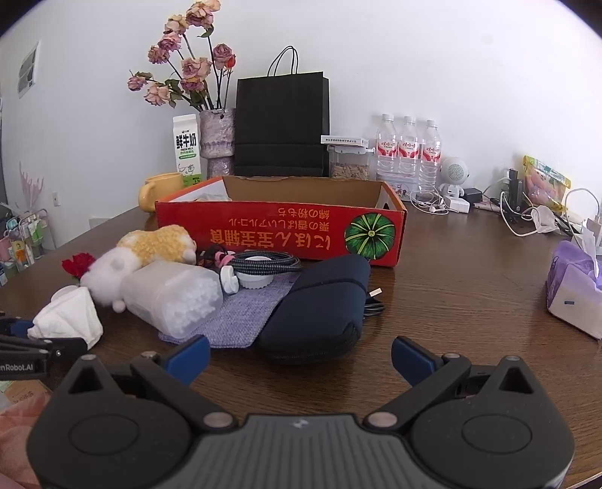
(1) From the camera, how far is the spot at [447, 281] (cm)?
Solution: 30.6 cm.
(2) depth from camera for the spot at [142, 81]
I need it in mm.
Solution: 605 mm.
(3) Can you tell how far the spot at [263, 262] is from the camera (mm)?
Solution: 281 mm.
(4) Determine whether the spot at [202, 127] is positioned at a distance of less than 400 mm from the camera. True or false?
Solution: False.
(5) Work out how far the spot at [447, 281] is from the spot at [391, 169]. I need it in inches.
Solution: 19.4 in.
